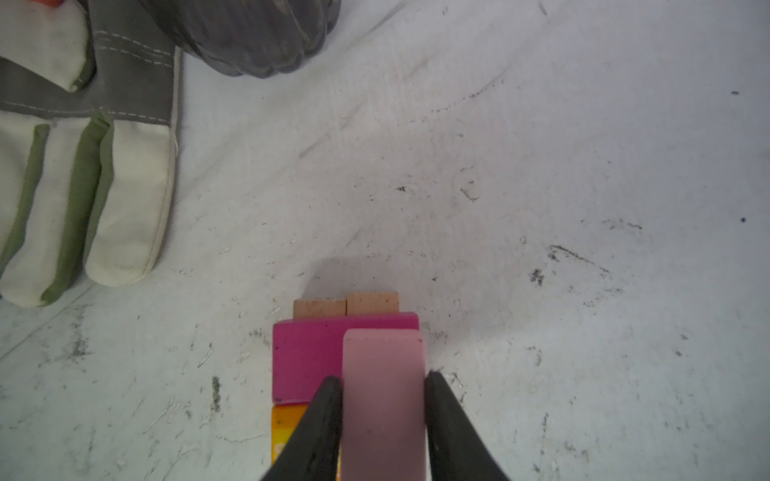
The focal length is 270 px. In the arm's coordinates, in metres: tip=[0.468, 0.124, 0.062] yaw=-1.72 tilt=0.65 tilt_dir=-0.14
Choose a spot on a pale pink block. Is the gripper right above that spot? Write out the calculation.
Pale pink block: at (382, 400)
Where the gripper would land: (377, 387)
Offset right in the image ≈ 0.001 m
Offset up in the image ≈ -0.002 m
Image right, in the arm's axes = (cos(yaw), sin(yaw)) = (cos(-1.72), sin(-1.72)) = (-0.149, -0.989)
Image up, in the arm's axes = (-sin(yaw), cos(yaw)) = (0.989, -0.149)
Move = offset right · image right + offset up · image up = 0.001 · (-0.149, -0.989) + (-0.002) · (0.989, -0.149) = (-0.002, -0.001) m
Goal = tip + move = (0.468, 0.124) + (-0.002, -0.001) = (0.466, 0.123) m
Length of the move = √((-0.002)² + (-0.001)²) = 0.002 m
Lined up (within 0.02 m)? 0.002 < 0.02, so yes
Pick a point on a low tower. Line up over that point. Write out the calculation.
Low tower: at (308, 358)
Where the gripper would land: (377, 387)
Offset right in the image ≈ -0.028 m
Offset up in the image ≈ 0.006 m
Image right, in the arm's axes = (cos(yaw), sin(yaw)) = (cos(-1.72), sin(-1.72)) = (-0.149, -0.989)
Image up, in the arm's axes = (-sin(yaw), cos(yaw)) = (0.989, -0.149)
Move = offset right · image right + offset up · image up = -0.028 · (-0.149, -0.989) + 0.006 · (0.989, -0.149) = (0.010, 0.027) m
Goal = tip + move = (0.468, 0.124) + (0.010, 0.027) = (0.478, 0.151) m
Length of the move = √(0.010² + 0.027²) = 0.029 m
Lined up before the move (within 0.02 m)? 0.029 ≥ 0.02, so no
